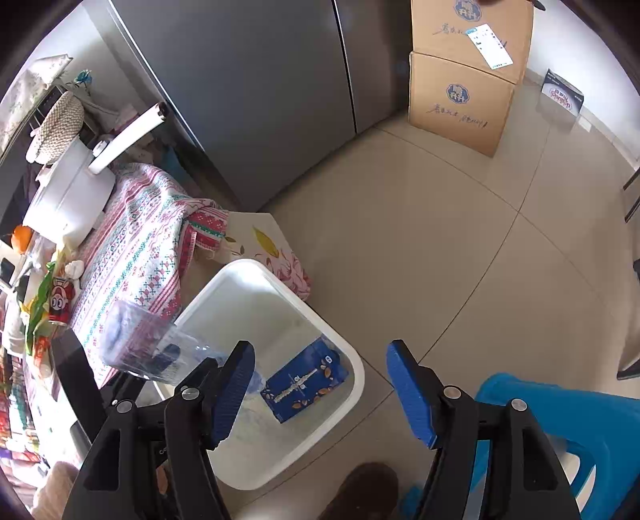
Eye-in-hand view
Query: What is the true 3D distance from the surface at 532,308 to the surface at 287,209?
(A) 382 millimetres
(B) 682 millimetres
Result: (B)
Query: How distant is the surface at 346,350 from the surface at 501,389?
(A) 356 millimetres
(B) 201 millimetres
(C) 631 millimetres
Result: (A)
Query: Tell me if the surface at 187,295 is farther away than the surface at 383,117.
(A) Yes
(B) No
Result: (B)
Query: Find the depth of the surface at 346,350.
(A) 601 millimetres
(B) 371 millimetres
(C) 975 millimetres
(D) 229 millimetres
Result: (D)
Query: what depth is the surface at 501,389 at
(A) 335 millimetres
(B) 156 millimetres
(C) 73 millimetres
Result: (A)
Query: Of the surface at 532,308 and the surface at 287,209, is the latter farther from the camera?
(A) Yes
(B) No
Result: (A)
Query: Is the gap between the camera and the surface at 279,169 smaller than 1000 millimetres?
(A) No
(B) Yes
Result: (B)
